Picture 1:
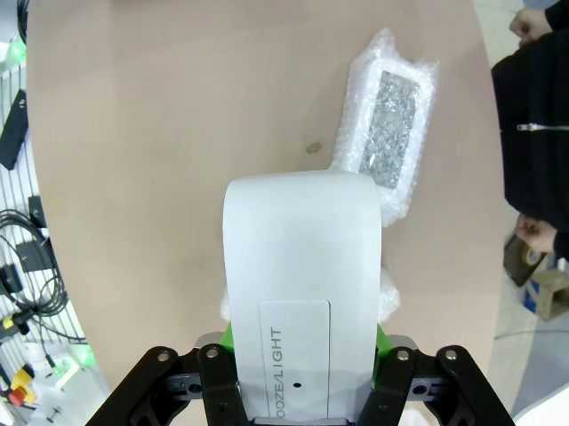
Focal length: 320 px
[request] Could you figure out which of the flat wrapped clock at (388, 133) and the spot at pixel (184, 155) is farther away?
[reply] the spot at pixel (184, 155)
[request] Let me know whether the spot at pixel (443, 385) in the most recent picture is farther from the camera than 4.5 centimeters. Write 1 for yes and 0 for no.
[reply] 1
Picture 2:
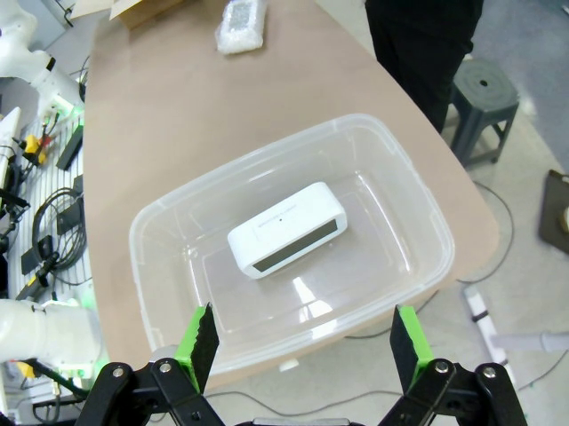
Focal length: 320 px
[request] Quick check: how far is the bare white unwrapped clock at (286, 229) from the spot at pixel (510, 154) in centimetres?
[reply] 148.4 centimeters
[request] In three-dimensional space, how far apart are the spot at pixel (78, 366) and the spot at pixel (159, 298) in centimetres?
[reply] 38.0 centimeters
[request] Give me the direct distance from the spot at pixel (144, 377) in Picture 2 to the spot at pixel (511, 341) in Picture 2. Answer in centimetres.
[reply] 114.4 centimeters
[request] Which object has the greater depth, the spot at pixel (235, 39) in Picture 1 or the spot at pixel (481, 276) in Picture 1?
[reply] the spot at pixel (481, 276) in Picture 1
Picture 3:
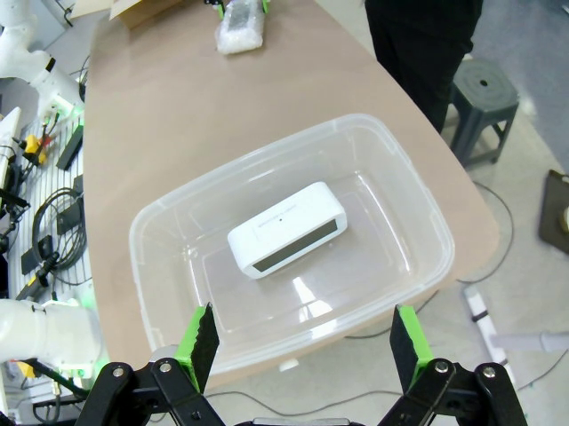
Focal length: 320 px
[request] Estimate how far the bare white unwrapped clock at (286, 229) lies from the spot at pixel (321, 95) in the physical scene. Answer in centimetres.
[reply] 26.5 centimeters
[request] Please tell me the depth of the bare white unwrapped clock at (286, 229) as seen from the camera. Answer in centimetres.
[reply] 35.2 centimeters
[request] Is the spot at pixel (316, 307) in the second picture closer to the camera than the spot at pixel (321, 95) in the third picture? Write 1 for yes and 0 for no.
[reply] 1
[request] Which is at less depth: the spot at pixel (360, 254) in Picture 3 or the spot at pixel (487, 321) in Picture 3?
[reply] the spot at pixel (360, 254) in Picture 3
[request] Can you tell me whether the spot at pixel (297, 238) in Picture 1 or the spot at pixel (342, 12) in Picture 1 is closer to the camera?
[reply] the spot at pixel (297, 238) in Picture 1
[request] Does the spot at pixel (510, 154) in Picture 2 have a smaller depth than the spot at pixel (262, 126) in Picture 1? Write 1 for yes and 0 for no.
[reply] 0
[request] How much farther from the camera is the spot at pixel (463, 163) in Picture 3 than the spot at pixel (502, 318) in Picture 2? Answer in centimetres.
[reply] 18.7 centimeters
